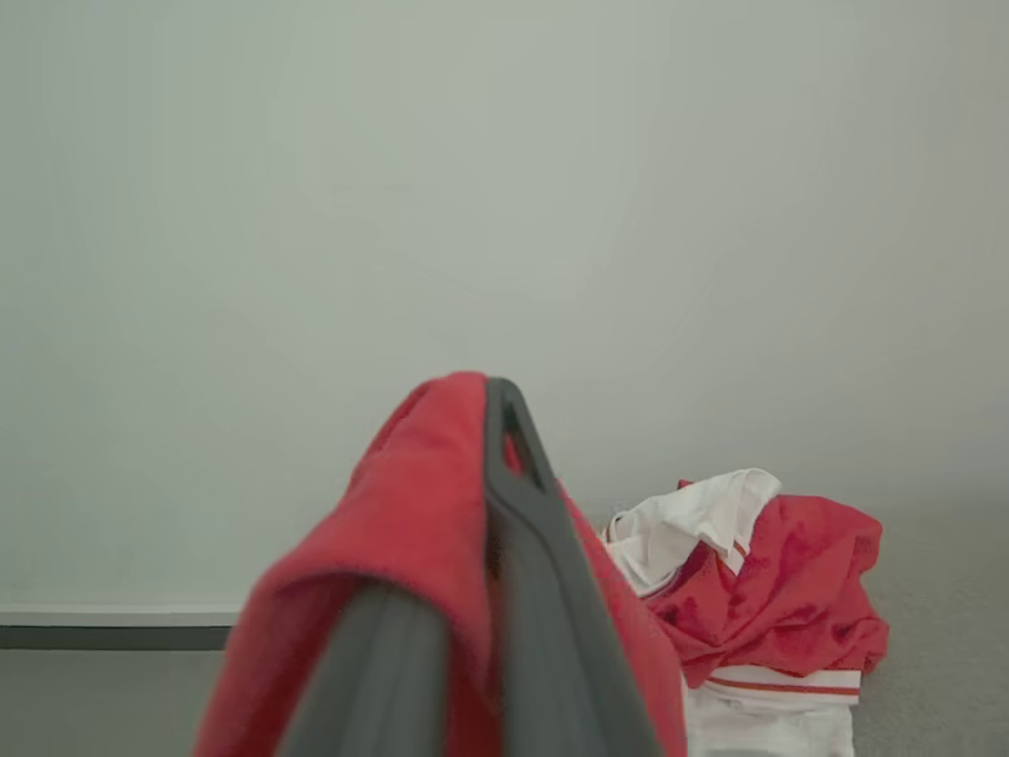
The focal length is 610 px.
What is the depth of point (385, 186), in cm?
65.3
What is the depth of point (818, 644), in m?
0.304
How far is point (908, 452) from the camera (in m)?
0.779
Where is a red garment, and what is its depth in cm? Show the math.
Pixel: (784, 618)
Opposite edges: (759, 516), (773, 669)
Size in the image = √((773 − 759)² + (669 − 516)²) = 154 px
True size ≈ 7.8 cm
Depth = focal length × true size / size in the image = 610 × 7.8 / 154 = 30.9 cm
